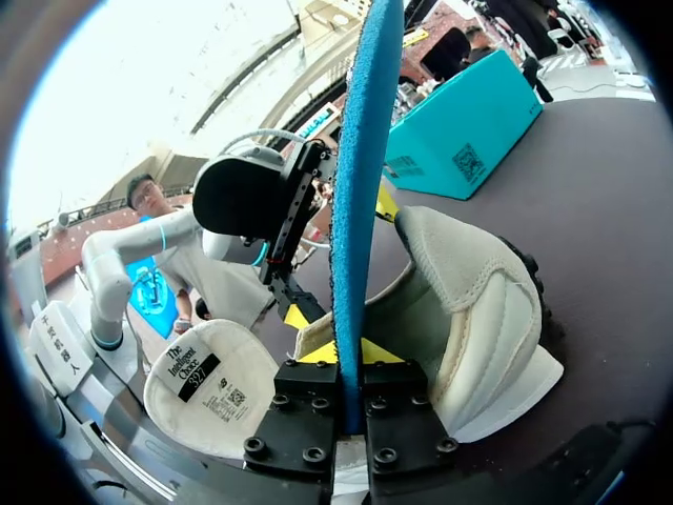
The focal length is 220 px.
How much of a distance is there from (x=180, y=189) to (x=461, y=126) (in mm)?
6531

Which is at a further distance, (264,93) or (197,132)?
(264,93)

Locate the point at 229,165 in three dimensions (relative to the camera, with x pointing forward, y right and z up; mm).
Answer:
(143, -96, 73)

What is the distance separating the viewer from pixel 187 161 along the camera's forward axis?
13.749 feet

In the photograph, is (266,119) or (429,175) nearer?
(429,175)

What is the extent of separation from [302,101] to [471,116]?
7.775 metres

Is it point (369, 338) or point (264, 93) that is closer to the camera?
point (369, 338)

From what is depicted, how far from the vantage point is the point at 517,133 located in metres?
0.241

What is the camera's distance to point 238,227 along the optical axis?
6.86 inches

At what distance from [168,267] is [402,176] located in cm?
102.7

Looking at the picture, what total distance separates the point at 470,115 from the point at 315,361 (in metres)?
0.339

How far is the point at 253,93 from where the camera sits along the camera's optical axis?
456.5 cm

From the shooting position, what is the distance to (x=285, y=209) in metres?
0.183

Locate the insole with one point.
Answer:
[363, 158]

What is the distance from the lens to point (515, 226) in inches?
6.94

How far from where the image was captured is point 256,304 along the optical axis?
885 mm

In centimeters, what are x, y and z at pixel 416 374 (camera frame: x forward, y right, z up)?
(7.5, 2.5, -4.5)

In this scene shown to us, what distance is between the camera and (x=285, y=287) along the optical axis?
0.563 ft
